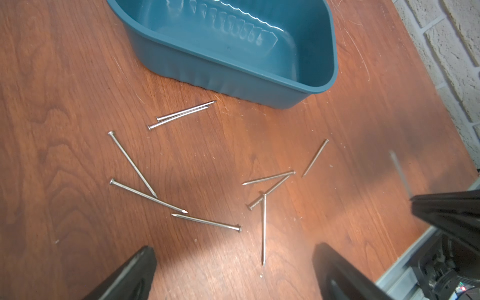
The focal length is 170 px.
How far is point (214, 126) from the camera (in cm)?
20.7
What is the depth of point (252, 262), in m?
0.186
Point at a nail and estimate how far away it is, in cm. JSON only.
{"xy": [114, 182], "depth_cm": 15.7}
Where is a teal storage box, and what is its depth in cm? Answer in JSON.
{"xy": [252, 50], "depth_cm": 25.0}
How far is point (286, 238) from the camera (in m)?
0.205
